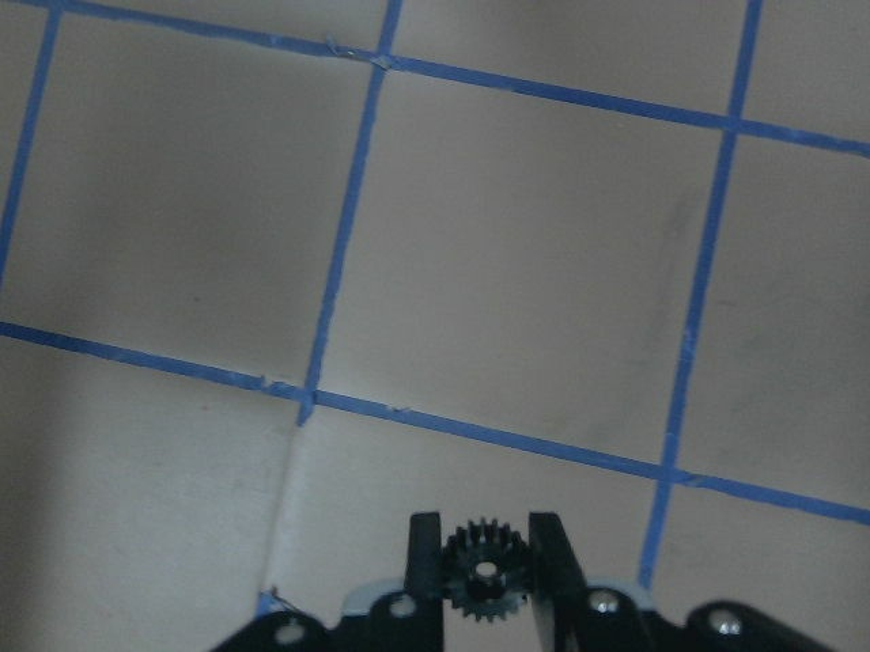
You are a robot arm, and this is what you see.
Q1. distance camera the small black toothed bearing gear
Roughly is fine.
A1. Approximately 15 centimetres.

